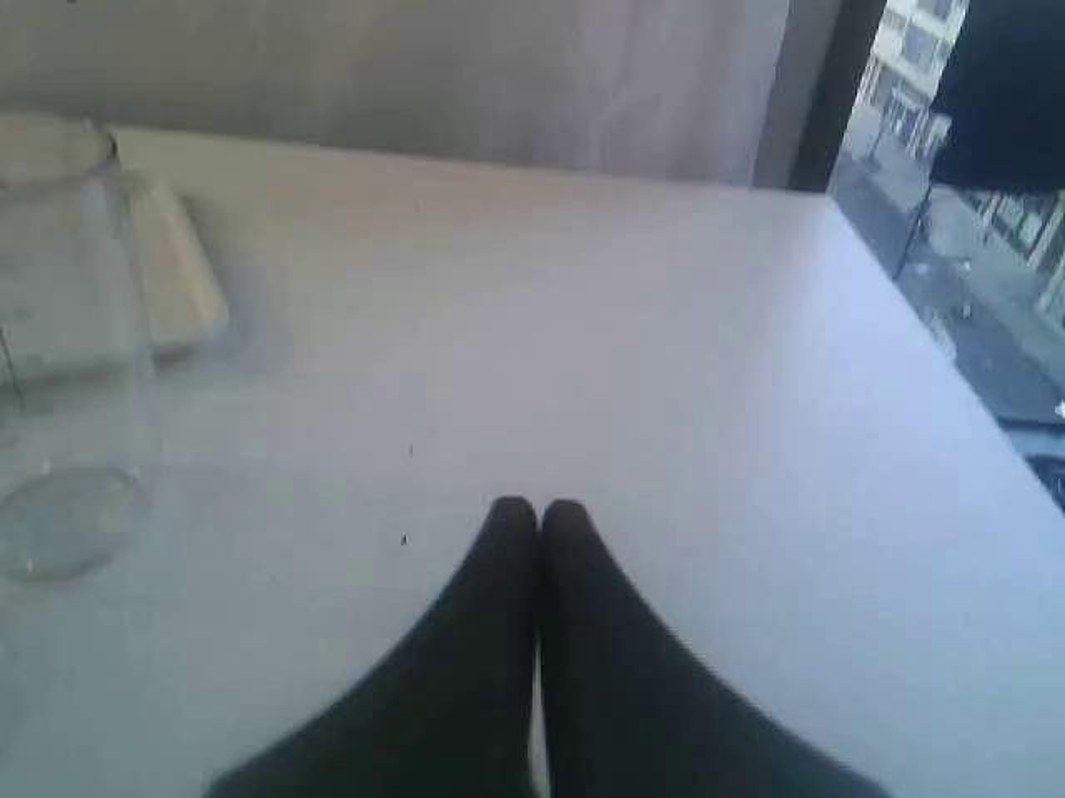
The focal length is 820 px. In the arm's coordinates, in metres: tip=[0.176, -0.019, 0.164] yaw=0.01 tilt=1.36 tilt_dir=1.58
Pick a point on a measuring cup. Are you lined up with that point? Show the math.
Measuring cup: at (59, 348)
Where the gripper would land, going straight down: below the picture
Error right in the picture ~ -0.153 m
Error up in the picture ~ 0.149 m
Picture right, in the arm's axes = (cos(yaw), sin(yaw)) = (cos(0.01), sin(0.01)) = (1.000, 0.010)
Picture up, in the arm's axes = (-sin(yaw), cos(yaw)) = (-0.010, 1.000)
Move = error right * picture right + error up * picture up = -0.153 * (1.000, 0.010) + 0.149 * (-0.010, 1.000) = (-0.154, 0.147) m
Goal = tip + move = (0.176, -0.019) + (-0.154, 0.147) = (0.022, 0.128) m
Length of the move = sqrt((-0.154)**2 + 0.147**2) = 0.213 m
Lined up (within 0.02 m)? 0.213 >= 0.02, so no
